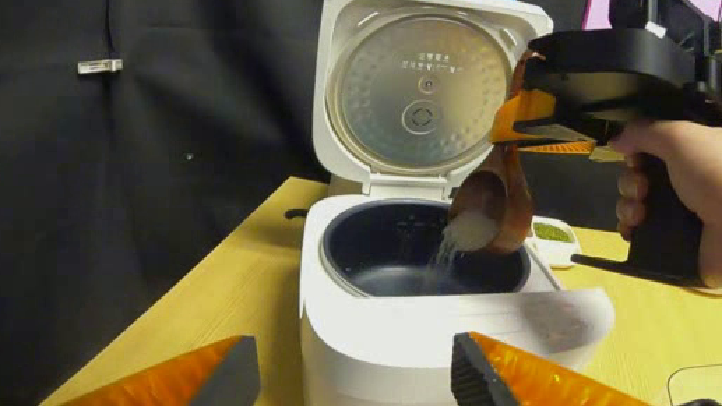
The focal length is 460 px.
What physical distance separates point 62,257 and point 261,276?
1.666 feet

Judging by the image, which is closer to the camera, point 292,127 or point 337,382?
point 337,382

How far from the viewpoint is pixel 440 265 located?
0.53 m

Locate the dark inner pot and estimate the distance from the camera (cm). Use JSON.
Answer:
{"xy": [418, 269], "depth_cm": 54.0}

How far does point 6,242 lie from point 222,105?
21.05 inches

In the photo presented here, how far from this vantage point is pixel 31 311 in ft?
2.26

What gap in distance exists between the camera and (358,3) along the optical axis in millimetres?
373

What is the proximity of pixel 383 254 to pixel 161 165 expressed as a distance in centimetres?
59.8

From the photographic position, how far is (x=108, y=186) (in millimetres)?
845

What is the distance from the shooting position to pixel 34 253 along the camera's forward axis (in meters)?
0.68

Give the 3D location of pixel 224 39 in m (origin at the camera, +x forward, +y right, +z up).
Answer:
(0.786, -0.269, 0.356)

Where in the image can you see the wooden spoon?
(495, 207)

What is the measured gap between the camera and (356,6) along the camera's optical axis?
1.229 ft

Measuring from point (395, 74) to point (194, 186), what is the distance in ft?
2.14

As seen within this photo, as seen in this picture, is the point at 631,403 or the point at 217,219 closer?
the point at 631,403

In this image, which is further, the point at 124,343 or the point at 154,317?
the point at 154,317

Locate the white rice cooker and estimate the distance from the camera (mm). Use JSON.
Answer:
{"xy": [418, 325], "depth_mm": 274}

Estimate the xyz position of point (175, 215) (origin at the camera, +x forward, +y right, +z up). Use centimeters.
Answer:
(94.3, -41.5, -4.2)

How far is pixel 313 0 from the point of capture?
0.74m

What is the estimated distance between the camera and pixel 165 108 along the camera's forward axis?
83.5cm
